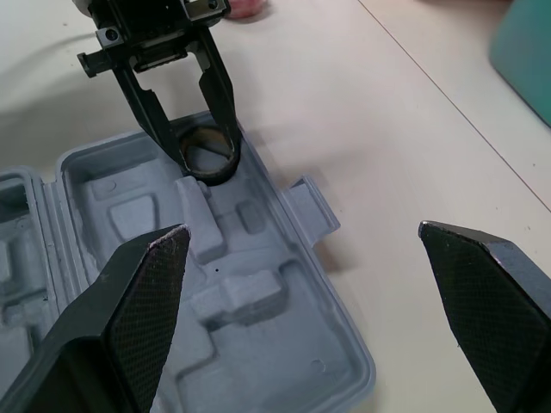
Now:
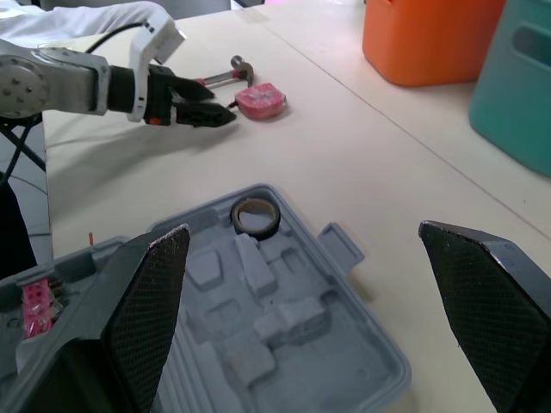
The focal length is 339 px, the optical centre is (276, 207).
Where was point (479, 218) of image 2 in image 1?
[480, 182]
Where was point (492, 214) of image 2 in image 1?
[495, 178]
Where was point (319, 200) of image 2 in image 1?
[293, 138]
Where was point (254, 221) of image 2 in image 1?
[205, 159]
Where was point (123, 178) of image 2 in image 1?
[37, 80]
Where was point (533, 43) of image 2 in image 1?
out of view
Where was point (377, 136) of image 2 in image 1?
[375, 59]
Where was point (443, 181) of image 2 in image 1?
[446, 129]
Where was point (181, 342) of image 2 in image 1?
hidden
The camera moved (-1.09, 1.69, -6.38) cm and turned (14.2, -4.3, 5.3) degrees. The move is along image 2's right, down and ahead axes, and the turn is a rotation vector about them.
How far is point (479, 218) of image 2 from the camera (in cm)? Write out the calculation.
Same point in image 1: (480, 182)
Lens distortion: small
Without the rotation = (480, 182) rotated by (-14.2, 4.3, -5.3) degrees = (518, 246)
Parallax in x = 518 - 479 = 39 px
Pixels from centre = 518 - 276 = 242 px
Depth = (focal length × move right - pixels from centre × move ahead) / parallax = (339 × (-1.09) - 242 × (-6.38)) / 39 = (-369.51 - (-1543.96)) / 39 = 1174.45 / 39 = 30.1 cm
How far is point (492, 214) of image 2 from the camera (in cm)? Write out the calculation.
Same point in image 1: (495, 178)
Lens distortion: small
Without the rotation = (495, 178) rotated by (-14.2, 4.3, -5.3) degrees = (534, 241)
Parallax in x = 534 - 492 = 42 px
Pixels from centre = 534 - 276 = 258 px
Depth = (focal length × move right - pixels from centre × move ahead) / parallax = (339 × (-1.09) - 258 × (-6.38)) / 42 = (-369.51 - (-1646.04)) / 42 = 1276.53 / 42 = 30.4 cm
